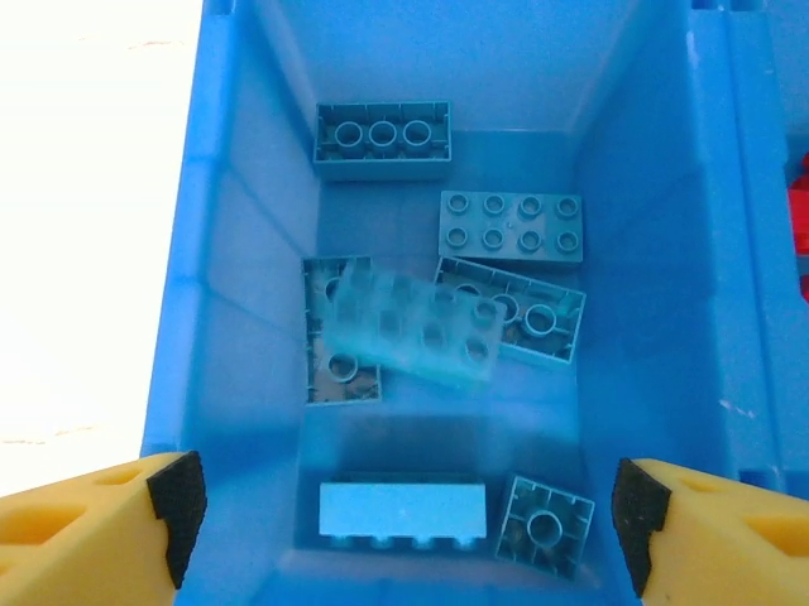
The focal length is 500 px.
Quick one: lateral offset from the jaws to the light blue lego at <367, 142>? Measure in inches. 0.8 inches left
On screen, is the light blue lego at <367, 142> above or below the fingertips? above
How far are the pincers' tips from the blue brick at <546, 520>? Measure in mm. 127 millimeters
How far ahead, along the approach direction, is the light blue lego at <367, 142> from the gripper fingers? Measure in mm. 174 millimeters
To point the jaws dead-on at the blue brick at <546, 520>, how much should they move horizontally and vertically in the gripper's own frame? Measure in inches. 2.2 inches right / 3.6 inches down
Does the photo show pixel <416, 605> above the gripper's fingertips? no
